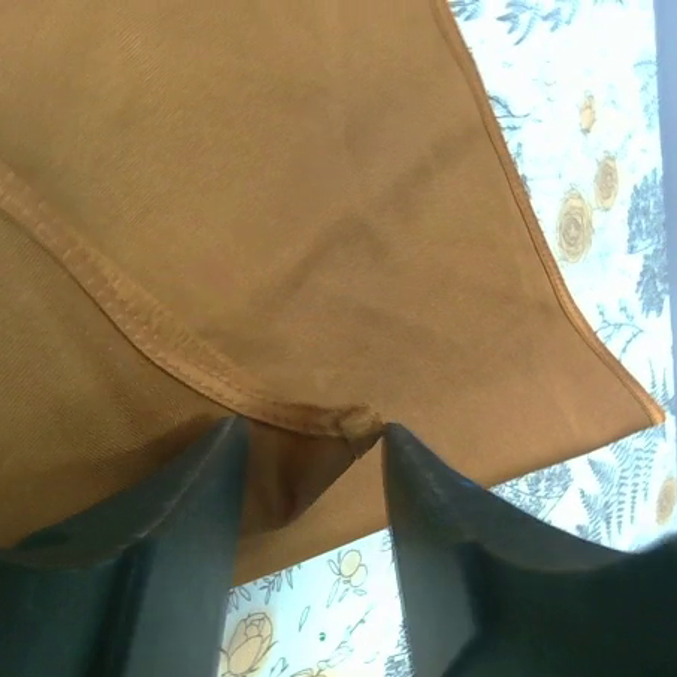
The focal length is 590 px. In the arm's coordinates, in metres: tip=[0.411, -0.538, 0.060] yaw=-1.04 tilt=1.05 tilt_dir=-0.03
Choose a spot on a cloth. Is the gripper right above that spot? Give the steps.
Cloth: pixel (147, 220)
Going straight down, the gripper lands at: (264, 425)
Error right in the picture ≈ -0.033 m
Error up in the picture ≈ 0.052 m
Picture right, in the arm's axes = (cos(yaw), sin(yaw)) = (cos(-1.04), sin(-1.04)) = (0.506, -0.862)
Picture up, in the arm's axes = (-sin(yaw), cos(yaw)) = (0.862, 0.506)
Move = error right * picture right + error up * picture up = -0.033 * (0.506, -0.862) + 0.052 * (0.862, 0.506) = (0.028, 0.055) m
Target = tip + move = (0.411, -0.538) + (0.028, 0.055) = (0.439, -0.483) m
Distance to move = sqrt(0.028^2 + 0.055^2) = 0.062 m
Lined up (within 0.02 m)? 0.062 >= 0.02, so no
